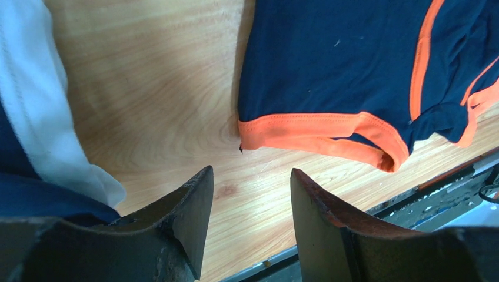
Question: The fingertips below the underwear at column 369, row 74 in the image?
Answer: Yes.

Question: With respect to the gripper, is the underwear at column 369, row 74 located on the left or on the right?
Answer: Right.

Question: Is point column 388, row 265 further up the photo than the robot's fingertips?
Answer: No.

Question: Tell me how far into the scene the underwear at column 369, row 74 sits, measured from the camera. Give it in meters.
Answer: Approximately 0.166 m.

